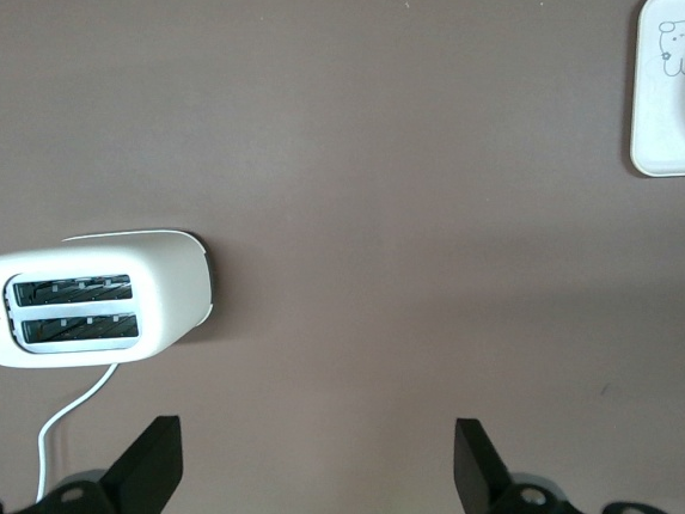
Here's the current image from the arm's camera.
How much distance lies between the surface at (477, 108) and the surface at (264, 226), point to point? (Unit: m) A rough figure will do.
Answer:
roughly 0.31 metres
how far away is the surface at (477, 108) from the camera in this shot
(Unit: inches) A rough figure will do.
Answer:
roughly 23 inches
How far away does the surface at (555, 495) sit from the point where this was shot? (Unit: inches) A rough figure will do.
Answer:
roughly 4 inches
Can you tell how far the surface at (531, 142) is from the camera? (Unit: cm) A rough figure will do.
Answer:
roughly 59 centimetres
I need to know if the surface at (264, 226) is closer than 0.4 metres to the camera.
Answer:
no
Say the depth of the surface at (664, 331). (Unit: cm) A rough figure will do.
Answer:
roughly 62 centimetres
